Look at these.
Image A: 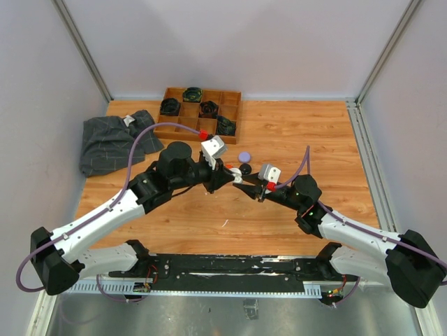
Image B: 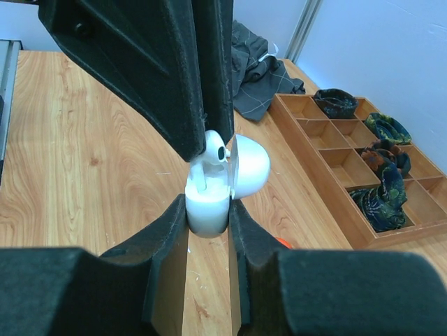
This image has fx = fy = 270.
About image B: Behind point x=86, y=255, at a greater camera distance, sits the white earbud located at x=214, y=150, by 0.08 m.
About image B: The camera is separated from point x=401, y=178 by 0.40 m.
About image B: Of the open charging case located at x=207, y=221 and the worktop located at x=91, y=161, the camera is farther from the worktop.
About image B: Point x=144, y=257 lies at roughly 0.07 m from the camera.
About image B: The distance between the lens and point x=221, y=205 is 0.12 m.
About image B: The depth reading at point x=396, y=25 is 0.58 m.
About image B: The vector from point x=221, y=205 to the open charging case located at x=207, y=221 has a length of 0.01 m.
